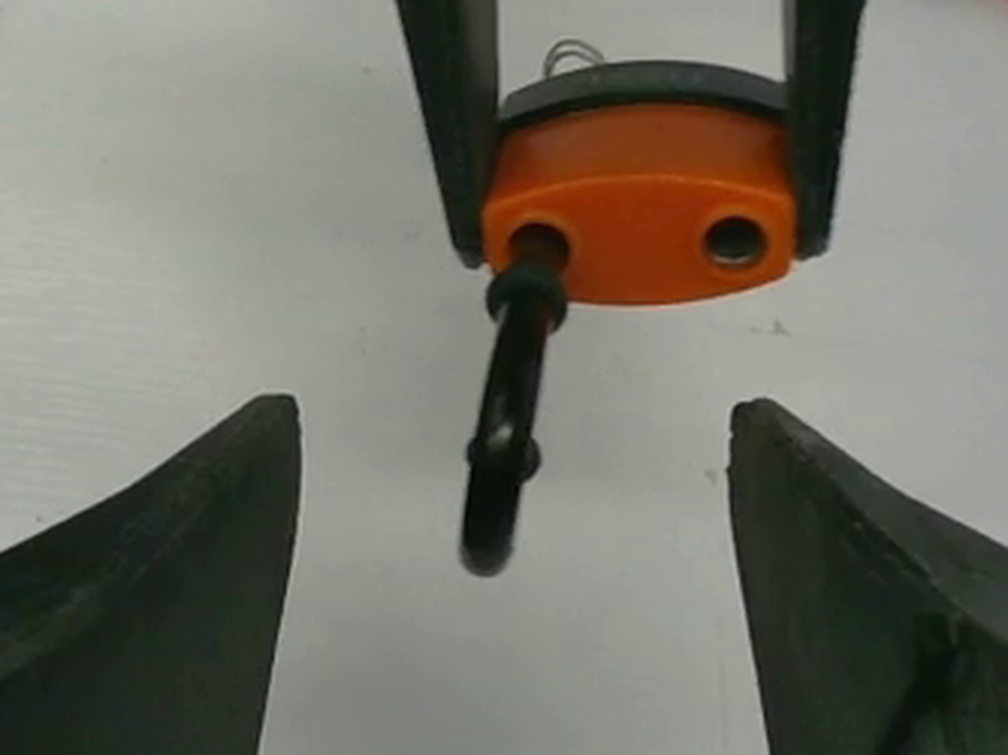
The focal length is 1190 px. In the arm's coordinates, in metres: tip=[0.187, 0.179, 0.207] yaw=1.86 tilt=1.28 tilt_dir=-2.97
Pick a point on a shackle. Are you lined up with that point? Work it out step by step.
Shackle: pixel (508, 451)
Going straight down, the gripper lands at: (512, 429)
Error right in the picture ≈ -0.005 m
Error up in the picture ≈ -0.007 m
Picture right, in the arm's axes = (cos(yaw), sin(yaw)) = (cos(1.86), sin(1.86)) = (-0.285, 0.958)
Picture up, in the arm's axes = (-sin(yaw), cos(yaw)) = (-0.958, -0.285)
Move = error right * picture right + error up * picture up = -0.005 * (-0.285, 0.958) + (-0.007) * (-0.958, -0.285) = (0.008, -0.003) m
Goal = tip + move = (0.187, 0.179) + (0.008, -0.003) = (0.195, 0.176) m
Length of the move = sqrt(0.008^2 + (-0.003)^2) = 0.009 m
Lined up (within 0.02 m)? 0.009 < 0.02, so yes
